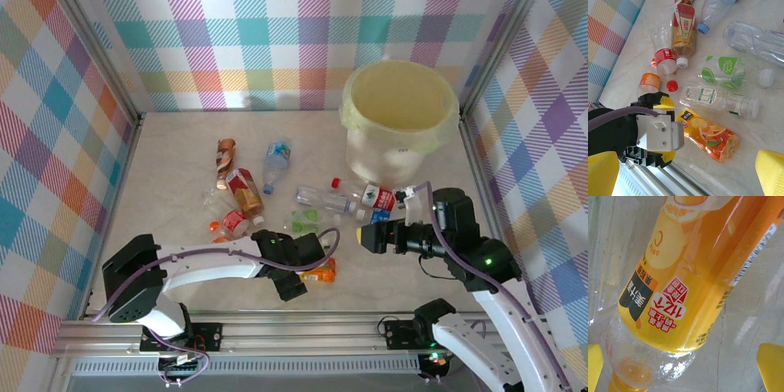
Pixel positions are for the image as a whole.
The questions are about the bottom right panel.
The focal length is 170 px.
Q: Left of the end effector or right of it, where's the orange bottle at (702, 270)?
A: right
